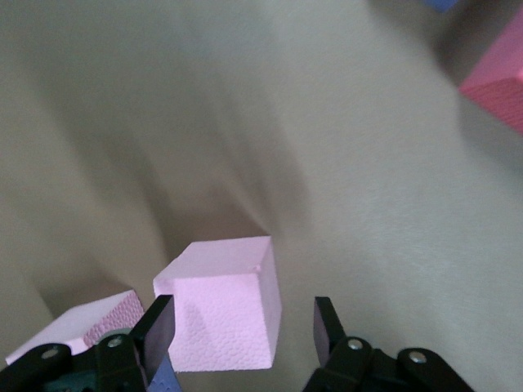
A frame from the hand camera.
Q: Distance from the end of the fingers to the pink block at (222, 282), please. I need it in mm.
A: 22
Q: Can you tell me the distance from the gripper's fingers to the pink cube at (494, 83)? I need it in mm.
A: 174
